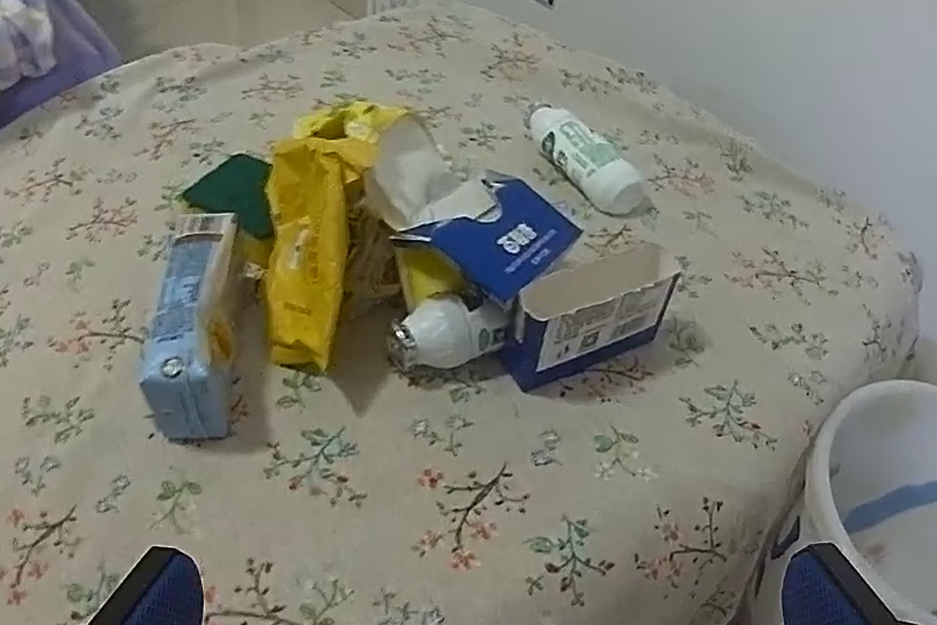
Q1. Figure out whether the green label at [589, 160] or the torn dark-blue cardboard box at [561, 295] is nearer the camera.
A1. It looks like the torn dark-blue cardboard box is nearer.

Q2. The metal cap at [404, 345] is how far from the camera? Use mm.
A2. It's about 336 mm away.

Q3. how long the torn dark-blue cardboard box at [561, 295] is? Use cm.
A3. I'd say 10.0 cm.

